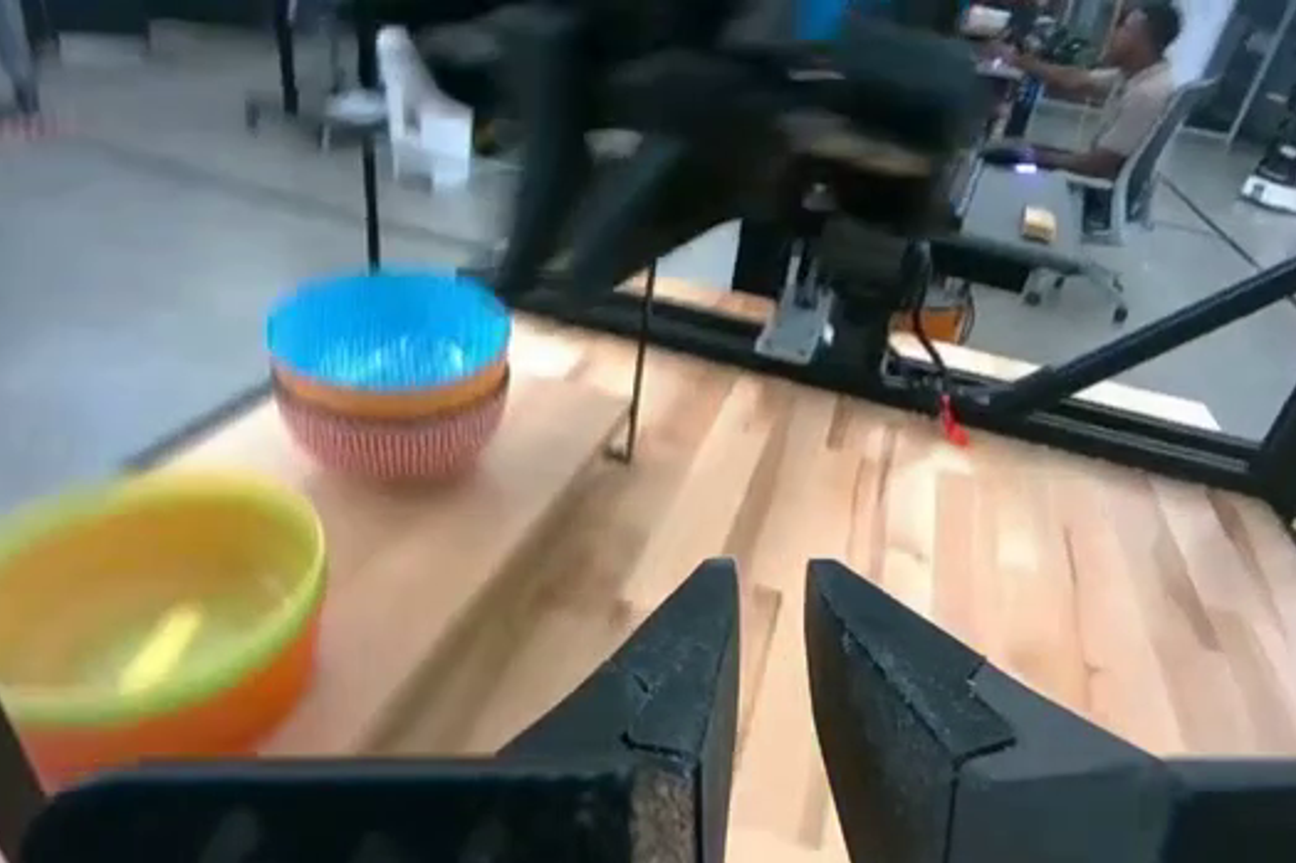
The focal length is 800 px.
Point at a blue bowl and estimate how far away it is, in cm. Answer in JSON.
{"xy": [392, 332], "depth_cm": 44.1}
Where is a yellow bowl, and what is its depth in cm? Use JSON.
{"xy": [129, 597], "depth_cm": 31.5}
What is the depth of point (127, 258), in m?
2.511
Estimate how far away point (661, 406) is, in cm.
62.5
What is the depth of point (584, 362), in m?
0.665
